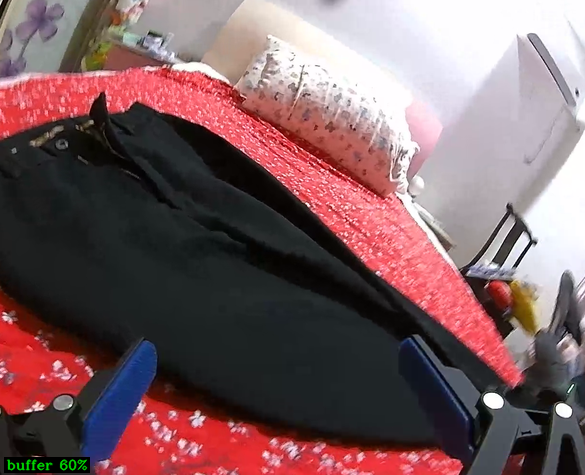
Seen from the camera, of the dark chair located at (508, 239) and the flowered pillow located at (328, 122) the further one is the dark chair.
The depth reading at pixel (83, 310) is 12.6 centimetres.
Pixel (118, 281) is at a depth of 16.1 centimetres.
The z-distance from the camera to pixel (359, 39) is 149.7 centimetres.
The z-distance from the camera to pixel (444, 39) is 147.8 centimetres.
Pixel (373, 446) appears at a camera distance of 18.4 centimetres.
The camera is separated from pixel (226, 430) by 13.6 centimetres.
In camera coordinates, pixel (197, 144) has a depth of 41.1 centimetres.
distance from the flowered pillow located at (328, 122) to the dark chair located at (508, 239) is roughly 158.2 centimetres
